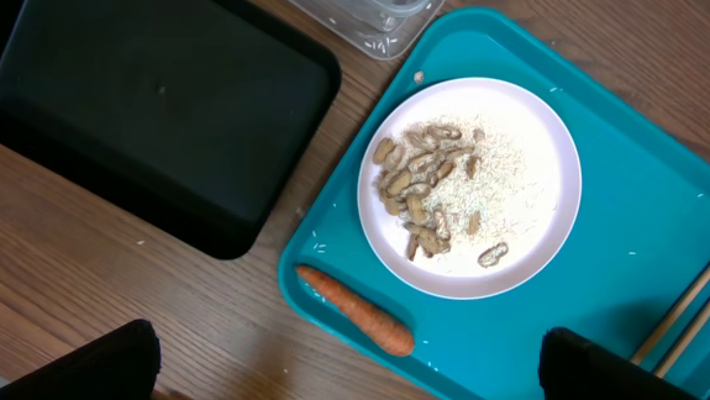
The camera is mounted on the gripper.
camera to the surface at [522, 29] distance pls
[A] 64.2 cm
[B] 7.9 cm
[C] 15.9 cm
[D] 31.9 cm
[D] 31.9 cm
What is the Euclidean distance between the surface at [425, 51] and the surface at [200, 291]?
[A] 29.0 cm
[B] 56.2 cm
[A] 29.0 cm
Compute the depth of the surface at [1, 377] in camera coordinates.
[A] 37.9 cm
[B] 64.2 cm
[A] 37.9 cm
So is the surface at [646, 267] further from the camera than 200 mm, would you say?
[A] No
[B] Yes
[B] Yes
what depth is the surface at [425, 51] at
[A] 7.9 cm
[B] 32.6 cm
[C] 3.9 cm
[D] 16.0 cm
[B] 32.6 cm
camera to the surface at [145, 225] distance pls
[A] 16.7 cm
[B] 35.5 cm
[B] 35.5 cm
